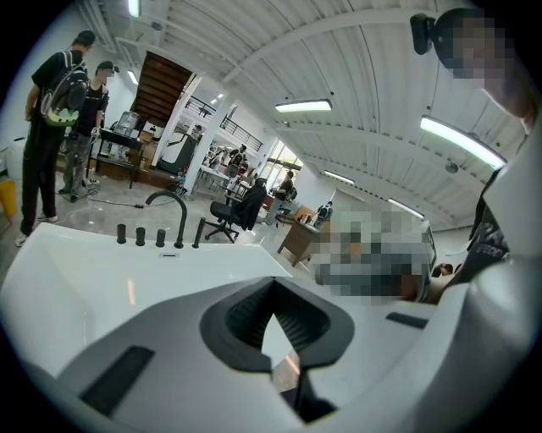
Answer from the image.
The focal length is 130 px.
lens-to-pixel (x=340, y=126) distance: 196 centimeters
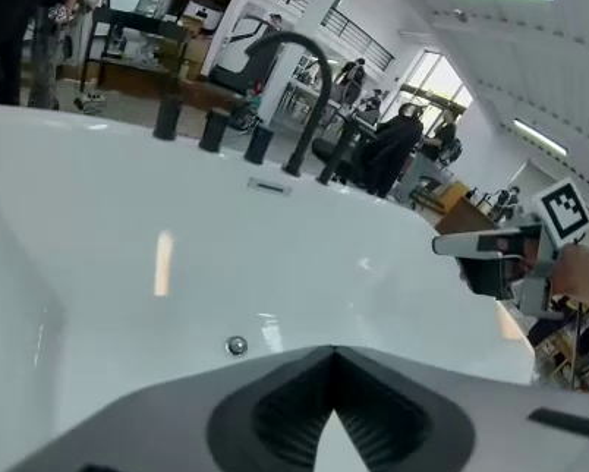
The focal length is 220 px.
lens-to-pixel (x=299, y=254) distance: 63 centimeters
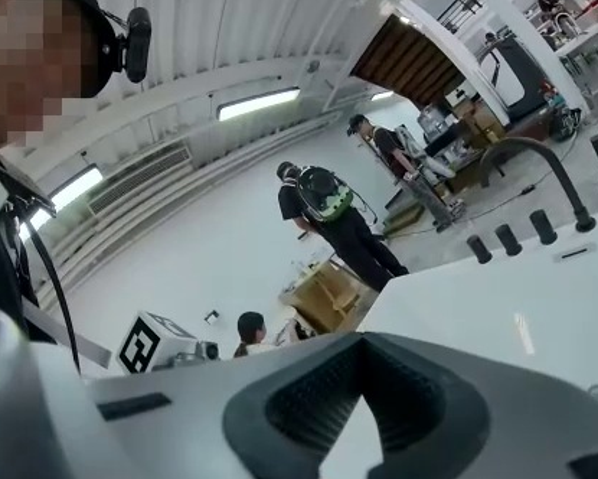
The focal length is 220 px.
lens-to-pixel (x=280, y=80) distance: 242 centimeters
